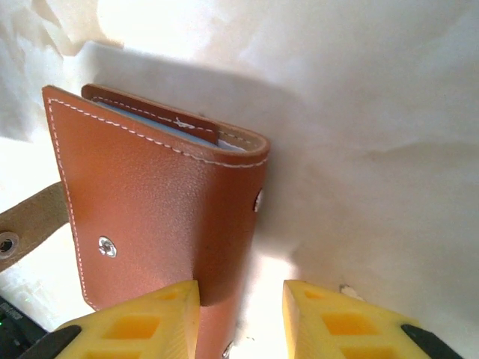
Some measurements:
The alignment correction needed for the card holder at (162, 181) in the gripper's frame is 2 centimeters left and 4 centimeters up.
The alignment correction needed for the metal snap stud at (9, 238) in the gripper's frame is 8 centimeters left and 1 centimeter up.
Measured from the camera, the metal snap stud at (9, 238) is 10 centimeters away.
